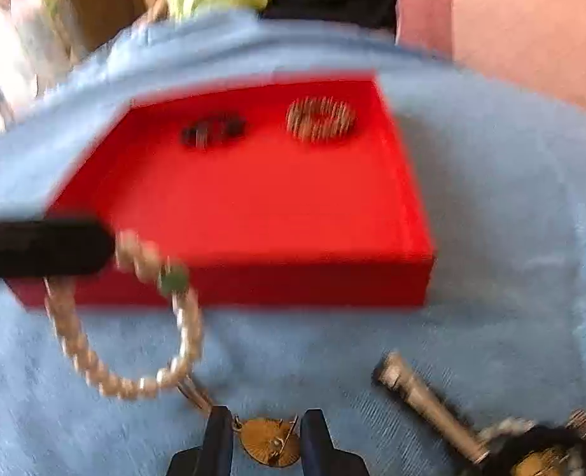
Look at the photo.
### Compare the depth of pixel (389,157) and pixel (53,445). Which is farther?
pixel (389,157)

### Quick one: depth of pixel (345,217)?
about 22.9 cm

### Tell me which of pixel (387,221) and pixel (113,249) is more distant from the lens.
pixel (387,221)

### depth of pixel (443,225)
about 22.0 cm

